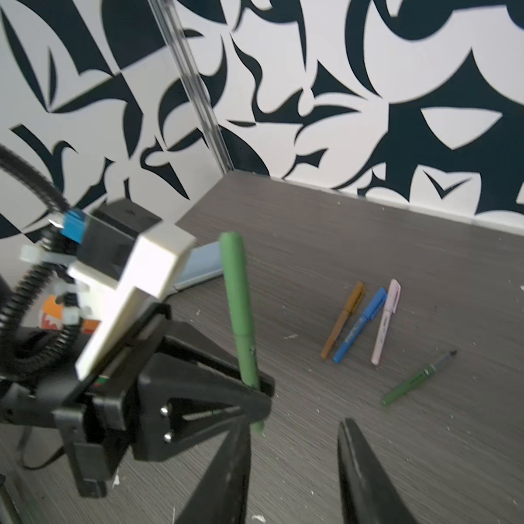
[request] Along the gripper's pointing direction, would the green pen at pixel (432, 368) lie beyond a 330 millimetres advance? True or false?
[reply] False
[request] How far must I translate sideways so my jaws align with the green pen at pixel (432, 368)?
[reply] 175 millimetres to the right
[request] Camera view: the pale pink pen at pixel (394, 291) left or right of the gripper?
[reply] Right
[request] Relative to my fingertips, how far to the side is the orange-brown pen at pixel (356, 295)?
[reply] 91 millimetres to the right
[request] How far away along the pointing direction is the pale pink pen at pixel (394, 291) from the gripper fingertips?
[reply] 343 millimetres
[request] With 600 millimetres more along my pointing direction, would I still be short of the orange-brown pen at pixel (356, 295)? True or false?
[reply] False
